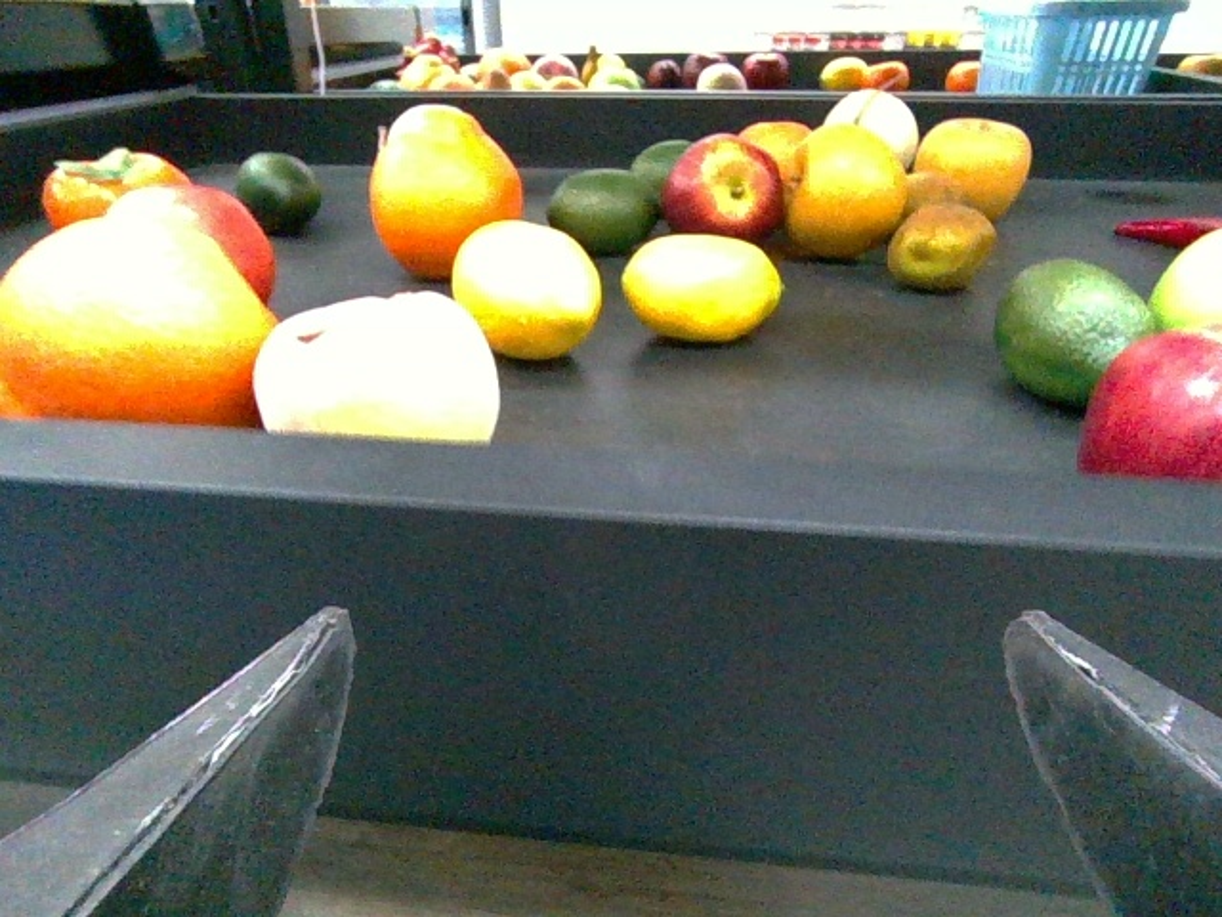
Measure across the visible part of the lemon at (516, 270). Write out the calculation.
Physical size ≈ 7.5 cm
Edges: (483, 226), (574, 347)
Size in pixels = sqrt((574 - 483)^2 + (347 - 226)^2) = 151 px
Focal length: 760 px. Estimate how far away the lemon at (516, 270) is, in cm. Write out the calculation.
Distance from the camera = focal length * physical size / size in pixels = 760 * 7.5 / 151 = 37.7 cm
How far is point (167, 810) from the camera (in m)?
0.06
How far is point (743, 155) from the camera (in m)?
0.49
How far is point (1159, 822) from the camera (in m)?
0.08
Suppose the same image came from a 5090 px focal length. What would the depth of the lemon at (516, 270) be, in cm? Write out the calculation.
Distance from the camera = focal length * physical size / size in pixels = 5090 * 7.5 / 151 = 252.8 cm
